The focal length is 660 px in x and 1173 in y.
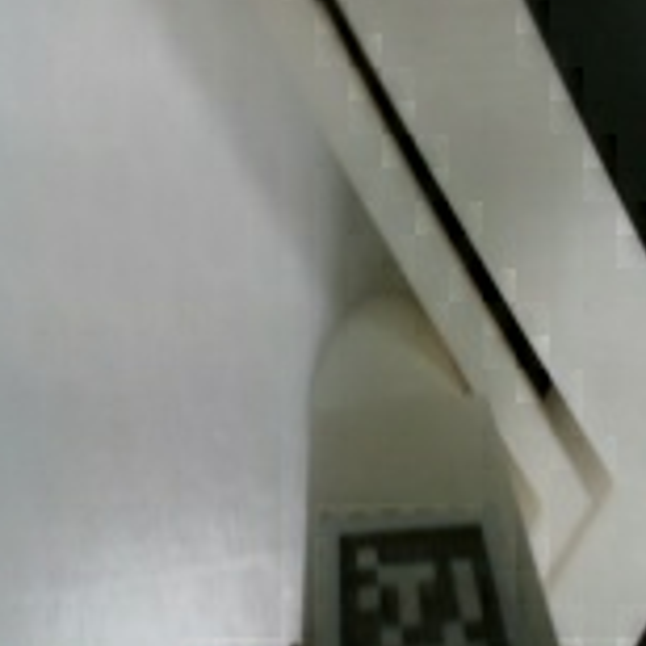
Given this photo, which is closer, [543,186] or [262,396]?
[543,186]

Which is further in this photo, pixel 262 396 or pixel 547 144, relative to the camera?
pixel 262 396

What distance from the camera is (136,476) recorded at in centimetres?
13.8

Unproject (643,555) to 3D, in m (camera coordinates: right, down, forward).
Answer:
(0.063, 0.026, 0.124)

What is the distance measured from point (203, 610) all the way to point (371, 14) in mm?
82

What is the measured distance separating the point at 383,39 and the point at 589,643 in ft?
0.26

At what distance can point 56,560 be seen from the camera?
0.460ft

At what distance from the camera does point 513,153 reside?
4.17 inches

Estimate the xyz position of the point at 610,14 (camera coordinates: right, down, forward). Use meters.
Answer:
(0.058, -0.035, 0.130)

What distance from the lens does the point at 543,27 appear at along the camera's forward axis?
0.426 feet

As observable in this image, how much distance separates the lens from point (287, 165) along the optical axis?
0.13 m

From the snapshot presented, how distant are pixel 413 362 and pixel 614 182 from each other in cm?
5.3

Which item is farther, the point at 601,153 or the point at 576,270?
the point at 601,153

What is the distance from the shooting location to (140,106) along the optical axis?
0.407 feet

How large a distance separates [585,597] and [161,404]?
0.283 ft

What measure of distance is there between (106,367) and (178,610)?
3.3 cm

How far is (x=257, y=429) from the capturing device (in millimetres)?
137

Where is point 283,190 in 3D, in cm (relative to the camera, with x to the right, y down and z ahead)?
(-0.8, -1.4, 12.8)

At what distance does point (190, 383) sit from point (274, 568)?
0.03m

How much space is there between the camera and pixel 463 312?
0.368 ft

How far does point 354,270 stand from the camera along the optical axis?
132mm
